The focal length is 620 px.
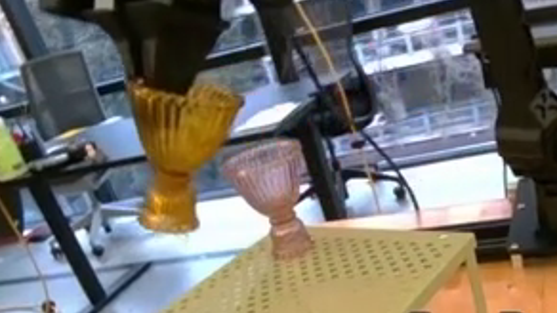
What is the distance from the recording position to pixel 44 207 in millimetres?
3106

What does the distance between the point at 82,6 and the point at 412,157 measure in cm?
315.5

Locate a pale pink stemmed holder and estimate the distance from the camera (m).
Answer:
(271, 186), 0.517 m

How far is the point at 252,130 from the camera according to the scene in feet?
6.838

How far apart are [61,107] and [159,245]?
0.962 m

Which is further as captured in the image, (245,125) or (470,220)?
(245,125)

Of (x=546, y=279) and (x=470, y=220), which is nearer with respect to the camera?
(x=546, y=279)

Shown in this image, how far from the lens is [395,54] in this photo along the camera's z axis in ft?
11.260

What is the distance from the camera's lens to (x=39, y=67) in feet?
12.780

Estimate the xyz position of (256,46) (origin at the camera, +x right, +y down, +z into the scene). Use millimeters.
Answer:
(-101, -606, 3656)

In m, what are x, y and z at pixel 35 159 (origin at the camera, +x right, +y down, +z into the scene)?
(-0.924, 0.024, 2.649)

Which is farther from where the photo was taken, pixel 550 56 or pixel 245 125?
pixel 245 125

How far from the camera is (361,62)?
3.492 m

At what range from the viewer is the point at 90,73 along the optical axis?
4052 mm

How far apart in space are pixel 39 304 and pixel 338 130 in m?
2.013

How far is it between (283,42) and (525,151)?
3.025m

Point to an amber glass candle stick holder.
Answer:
(178, 140)

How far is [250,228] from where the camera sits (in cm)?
354.0

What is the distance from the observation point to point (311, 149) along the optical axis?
2.345m
